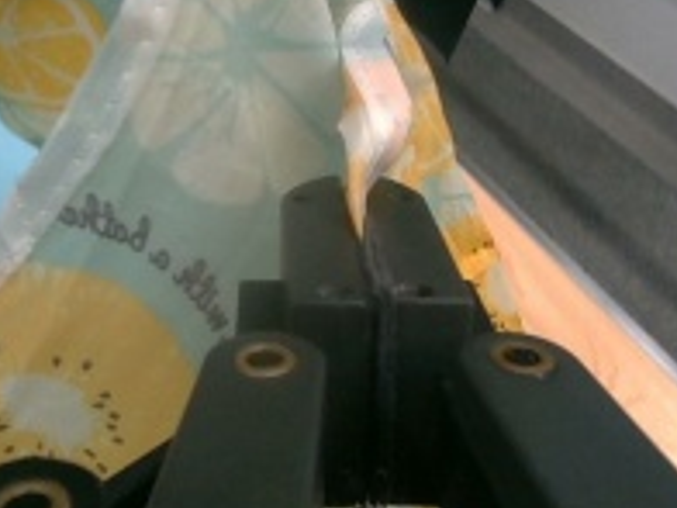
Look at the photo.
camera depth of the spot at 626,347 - 53 cm
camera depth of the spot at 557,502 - 5 cm
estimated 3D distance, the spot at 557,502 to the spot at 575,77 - 189 cm
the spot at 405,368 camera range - 8 cm
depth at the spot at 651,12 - 165 cm
